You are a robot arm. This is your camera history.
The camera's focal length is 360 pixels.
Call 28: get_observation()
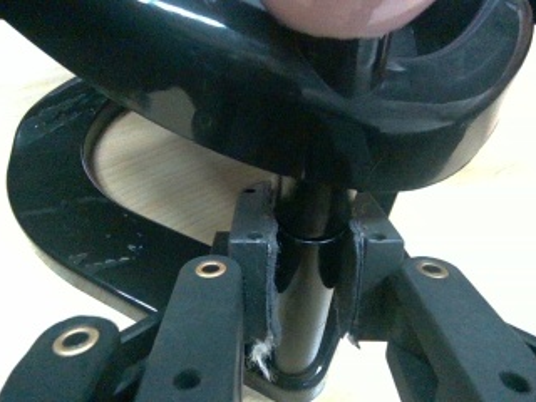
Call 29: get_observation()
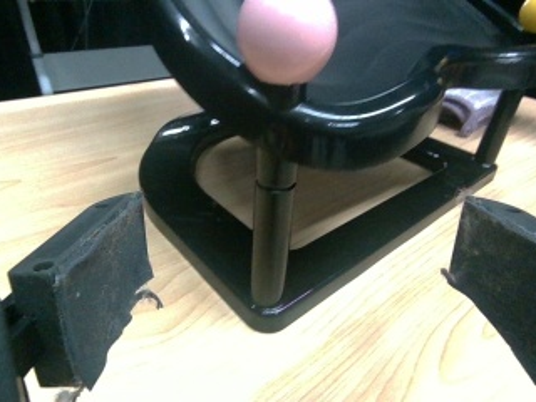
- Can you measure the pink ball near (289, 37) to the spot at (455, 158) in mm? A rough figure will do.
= 270
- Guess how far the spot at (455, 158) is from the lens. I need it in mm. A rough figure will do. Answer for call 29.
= 320
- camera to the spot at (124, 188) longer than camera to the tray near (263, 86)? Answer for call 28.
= yes
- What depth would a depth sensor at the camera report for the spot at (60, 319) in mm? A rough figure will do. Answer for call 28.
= 144
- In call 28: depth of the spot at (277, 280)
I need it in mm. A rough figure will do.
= 93
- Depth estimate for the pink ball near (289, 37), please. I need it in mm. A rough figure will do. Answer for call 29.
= 102
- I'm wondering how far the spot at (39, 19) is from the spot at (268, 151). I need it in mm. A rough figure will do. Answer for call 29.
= 1820
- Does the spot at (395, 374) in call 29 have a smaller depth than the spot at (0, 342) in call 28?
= no
